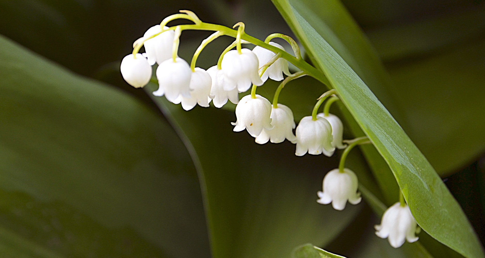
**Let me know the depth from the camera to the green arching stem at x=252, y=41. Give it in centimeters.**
Around 9 centimeters.

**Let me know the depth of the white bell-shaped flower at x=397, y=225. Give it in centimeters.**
Around 12 centimeters.

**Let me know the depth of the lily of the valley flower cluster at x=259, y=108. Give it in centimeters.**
Around 10 centimeters.

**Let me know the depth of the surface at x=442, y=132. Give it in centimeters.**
Around 15 centimeters.

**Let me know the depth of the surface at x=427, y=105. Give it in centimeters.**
Around 15 centimeters.

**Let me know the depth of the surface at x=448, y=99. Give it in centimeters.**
Around 15 centimeters.

